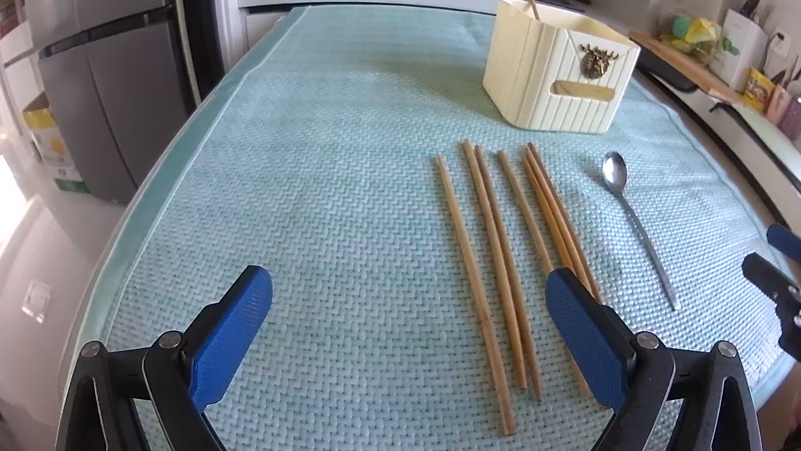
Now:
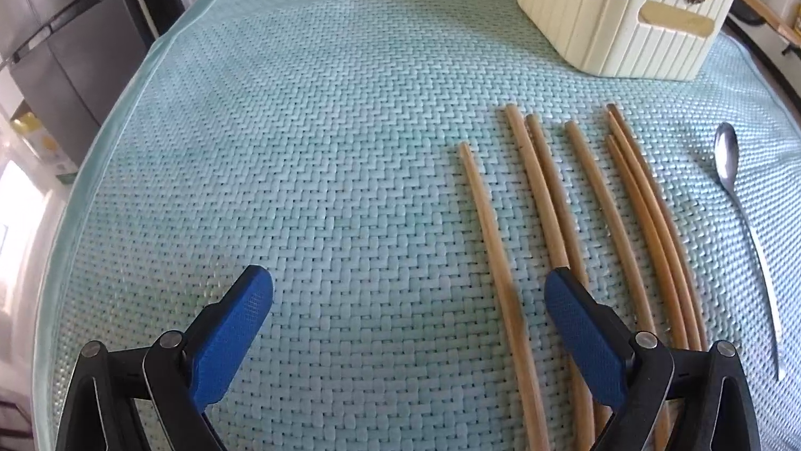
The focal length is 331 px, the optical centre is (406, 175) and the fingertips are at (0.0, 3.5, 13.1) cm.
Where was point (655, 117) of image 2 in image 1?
[561, 151]
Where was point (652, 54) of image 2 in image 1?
[565, 114]
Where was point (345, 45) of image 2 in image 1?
[370, 102]
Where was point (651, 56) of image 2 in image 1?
[564, 116]
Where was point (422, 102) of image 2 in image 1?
[416, 137]
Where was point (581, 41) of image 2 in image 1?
[514, 107]
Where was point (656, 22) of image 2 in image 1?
[564, 93]
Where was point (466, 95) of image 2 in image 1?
[442, 135]
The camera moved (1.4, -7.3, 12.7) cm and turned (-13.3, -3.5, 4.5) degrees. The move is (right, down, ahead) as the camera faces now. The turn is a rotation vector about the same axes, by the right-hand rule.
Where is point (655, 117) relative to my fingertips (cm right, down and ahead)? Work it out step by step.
Match in image 1: (561, 151)
Lens distortion: too large to triangulate
Depth: about 17.1 cm
Right of the camera: about 16.5 cm
Down from the camera: about -3.8 cm
Offset = (right, down, depth) - fingertips = (16.5, -3.8, 17.1) - (0.0, 3.5, 13.1) = (16.5, -7.3, 4.0) cm
Would closing now pinch that exact spot? no
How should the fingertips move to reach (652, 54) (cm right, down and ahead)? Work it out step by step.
Match in image 1: (565, 114)
Lens distortion: too large to triangulate
Depth: about 17.8 cm
Right of the camera: about 17.9 cm
Down from the camera: about -8.7 cm
Offset = (right, down, depth) - fingertips = (17.9, -8.7, 17.8) - (0.0, 3.5, 13.1) = (17.9, -12.2, 4.7) cm
Would closing now pinch that exact spot? no
